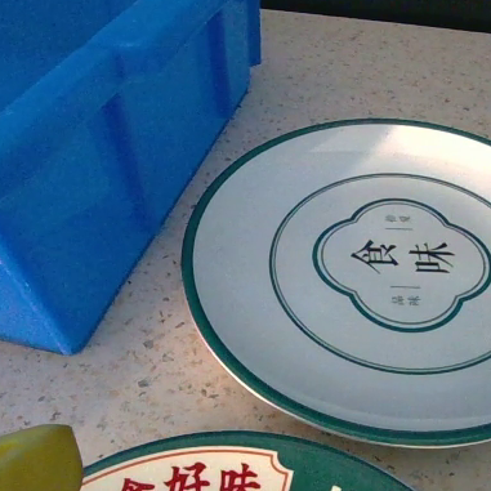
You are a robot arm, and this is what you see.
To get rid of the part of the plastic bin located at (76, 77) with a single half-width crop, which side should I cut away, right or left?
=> left
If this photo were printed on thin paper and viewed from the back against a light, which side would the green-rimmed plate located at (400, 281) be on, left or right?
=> left
